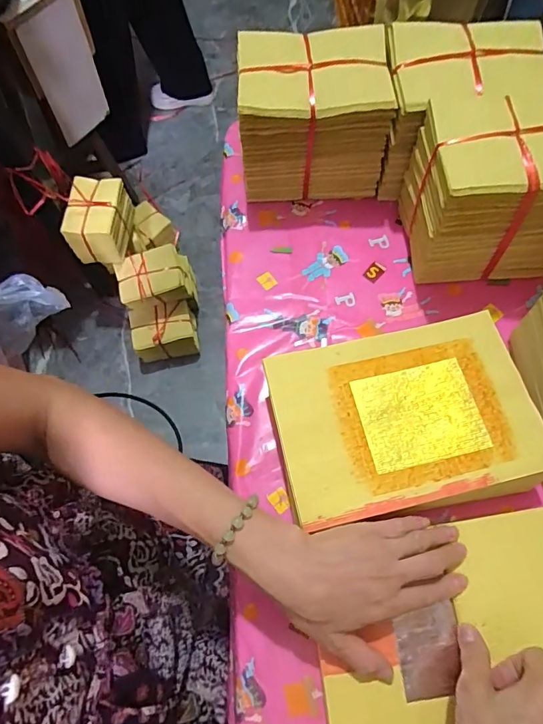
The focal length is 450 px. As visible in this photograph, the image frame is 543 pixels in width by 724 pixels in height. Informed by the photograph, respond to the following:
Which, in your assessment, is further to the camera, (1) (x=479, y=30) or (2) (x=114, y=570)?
(1) (x=479, y=30)

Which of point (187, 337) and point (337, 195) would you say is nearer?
point (337, 195)

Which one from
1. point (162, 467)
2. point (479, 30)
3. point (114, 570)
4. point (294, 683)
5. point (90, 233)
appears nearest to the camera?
point (162, 467)

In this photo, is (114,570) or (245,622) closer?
(245,622)

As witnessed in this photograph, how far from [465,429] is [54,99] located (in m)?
1.226

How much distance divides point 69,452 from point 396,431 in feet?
0.886

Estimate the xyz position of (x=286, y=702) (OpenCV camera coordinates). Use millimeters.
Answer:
(13, 283, 364)

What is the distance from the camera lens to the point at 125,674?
15.62 inches

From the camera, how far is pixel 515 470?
0.378 metres

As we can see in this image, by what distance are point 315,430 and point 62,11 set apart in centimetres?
114.0

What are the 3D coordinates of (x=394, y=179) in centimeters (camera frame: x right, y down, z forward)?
(14.7, -21.5, 53.4)

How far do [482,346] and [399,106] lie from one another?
0.252 m

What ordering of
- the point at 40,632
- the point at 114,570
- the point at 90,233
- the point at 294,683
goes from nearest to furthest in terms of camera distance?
the point at 40,632, the point at 294,683, the point at 114,570, the point at 90,233

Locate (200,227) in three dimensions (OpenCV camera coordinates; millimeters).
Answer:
(-228, -434, 1487)

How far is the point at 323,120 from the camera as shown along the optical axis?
46.3 cm

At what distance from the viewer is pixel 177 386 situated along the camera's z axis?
1.305 metres

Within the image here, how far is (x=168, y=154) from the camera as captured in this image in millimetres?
1601

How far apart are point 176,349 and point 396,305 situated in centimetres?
85.5

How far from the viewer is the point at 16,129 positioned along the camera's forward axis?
0.930 m

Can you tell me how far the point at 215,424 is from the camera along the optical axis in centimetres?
124.9

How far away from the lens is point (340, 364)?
425 millimetres

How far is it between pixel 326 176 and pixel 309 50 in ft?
0.409

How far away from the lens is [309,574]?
1.049 ft
